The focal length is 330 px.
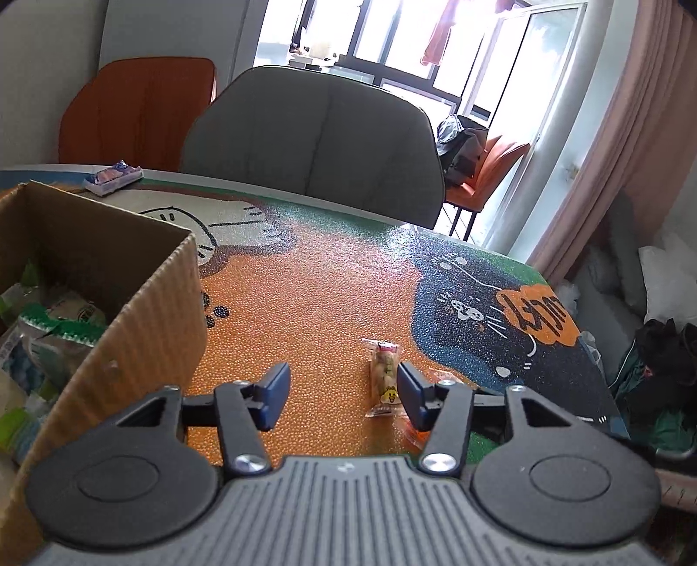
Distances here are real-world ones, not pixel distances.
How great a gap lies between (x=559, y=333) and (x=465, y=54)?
124.24 inches

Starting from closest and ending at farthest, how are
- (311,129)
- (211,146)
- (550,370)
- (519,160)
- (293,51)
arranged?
(550,370), (211,146), (311,129), (519,160), (293,51)

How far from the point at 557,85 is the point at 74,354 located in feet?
6.858

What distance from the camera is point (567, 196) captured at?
142.4 centimetres

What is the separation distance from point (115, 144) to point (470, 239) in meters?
2.091

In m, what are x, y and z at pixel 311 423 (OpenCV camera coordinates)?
(-0.021, 0.082, 0.190)

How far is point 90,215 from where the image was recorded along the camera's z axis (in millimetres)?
133

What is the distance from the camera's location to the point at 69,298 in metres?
0.154

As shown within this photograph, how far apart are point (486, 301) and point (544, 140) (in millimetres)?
1623

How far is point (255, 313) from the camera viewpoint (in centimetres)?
24.6

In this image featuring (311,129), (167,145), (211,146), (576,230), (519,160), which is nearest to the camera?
(211,146)

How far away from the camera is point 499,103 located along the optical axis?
6.306ft

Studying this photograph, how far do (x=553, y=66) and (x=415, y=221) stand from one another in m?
1.829

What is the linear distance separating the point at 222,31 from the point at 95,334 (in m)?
0.870

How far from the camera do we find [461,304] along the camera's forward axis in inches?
13.09

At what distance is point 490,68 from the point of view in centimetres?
224.0

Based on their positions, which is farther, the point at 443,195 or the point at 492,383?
the point at 443,195

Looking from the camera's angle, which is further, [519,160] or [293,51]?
[293,51]

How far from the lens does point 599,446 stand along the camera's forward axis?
2.06 inches

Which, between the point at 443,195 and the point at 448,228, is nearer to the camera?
the point at 443,195

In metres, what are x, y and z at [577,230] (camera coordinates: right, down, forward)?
(1.313, -0.351, 1.468)

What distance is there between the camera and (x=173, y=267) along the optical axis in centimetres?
11.8

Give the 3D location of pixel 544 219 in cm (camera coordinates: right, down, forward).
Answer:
(115.3, -42.0, 159.2)
